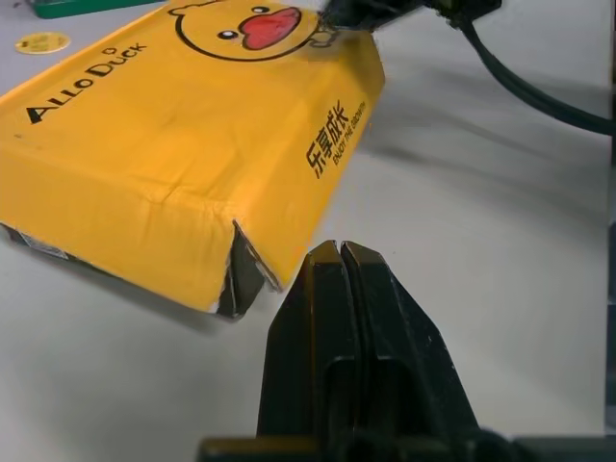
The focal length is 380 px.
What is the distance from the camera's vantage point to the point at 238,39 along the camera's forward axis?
0.210 m

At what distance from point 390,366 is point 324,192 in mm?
130

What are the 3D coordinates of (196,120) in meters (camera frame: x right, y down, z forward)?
(-0.046, -0.047, 0.161)

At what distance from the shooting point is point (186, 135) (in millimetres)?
154

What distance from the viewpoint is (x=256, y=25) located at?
0.222m

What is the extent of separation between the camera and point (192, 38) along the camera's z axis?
0.208m

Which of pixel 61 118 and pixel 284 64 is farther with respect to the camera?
pixel 284 64

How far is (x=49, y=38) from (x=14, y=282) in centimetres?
28.6

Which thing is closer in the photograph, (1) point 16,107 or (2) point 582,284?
(1) point 16,107

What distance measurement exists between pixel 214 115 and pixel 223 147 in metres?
0.023

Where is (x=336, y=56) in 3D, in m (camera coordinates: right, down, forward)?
(0.016, -0.095, 0.204)

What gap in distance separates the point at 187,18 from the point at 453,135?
0.195 meters

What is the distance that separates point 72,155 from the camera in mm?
143

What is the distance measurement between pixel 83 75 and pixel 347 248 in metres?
0.167

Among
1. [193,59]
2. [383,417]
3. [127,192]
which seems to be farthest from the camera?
[193,59]

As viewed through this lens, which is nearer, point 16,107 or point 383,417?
point 383,417

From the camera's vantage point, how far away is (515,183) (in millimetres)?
248

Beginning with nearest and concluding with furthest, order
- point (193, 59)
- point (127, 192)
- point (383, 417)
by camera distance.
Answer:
point (383, 417)
point (127, 192)
point (193, 59)

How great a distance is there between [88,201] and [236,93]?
0.081 metres

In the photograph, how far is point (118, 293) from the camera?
184mm

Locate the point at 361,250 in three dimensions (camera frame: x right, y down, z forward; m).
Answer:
(0.012, 0.004, 0.084)

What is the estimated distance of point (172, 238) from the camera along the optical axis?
0.134 meters

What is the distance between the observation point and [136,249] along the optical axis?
5.45 inches
